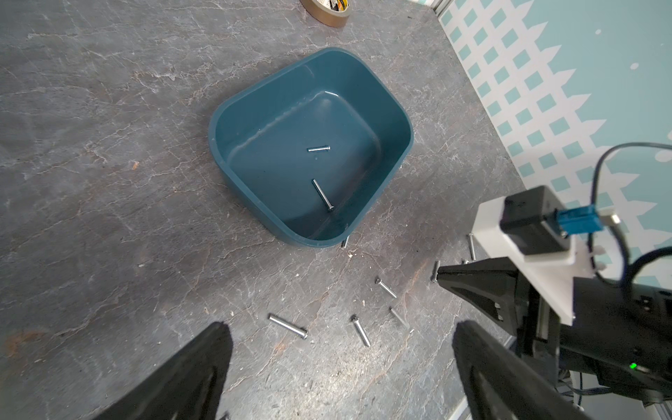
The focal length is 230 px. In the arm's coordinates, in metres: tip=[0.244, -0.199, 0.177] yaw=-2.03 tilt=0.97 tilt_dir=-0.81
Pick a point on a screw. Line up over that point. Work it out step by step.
Screw: pixel (379, 282)
Going straight down, the gripper lands at: (266, 324)
Error right in the picture ≈ 0.134 m
Error up in the picture ≈ 0.042 m
Picture right, in the arm's axes = (cos(yaw), sin(yaw)) = (cos(-2.03), sin(-2.03)) = (-0.443, -0.896)
Picture up, in the arm's axes = (-sin(yaw), cos(yaw)) = (0.896, -0.443)
Move = error right × picture right + error up × picture up = 0.134 × (-0.443, -0.896) + 0.042 × (0.896, -0.443) = (-0.022, -0.139) m
Goal = tip + move = (0.244, -0.199) + (-0.022, -0.139) = (0.222, -0.338) m
Length of the move = √((-0.022)² + (-0.139)²) = 0.141 m
Lined up to begin with (within 0.02 m)? 0.141 ≥ 0.02, so no
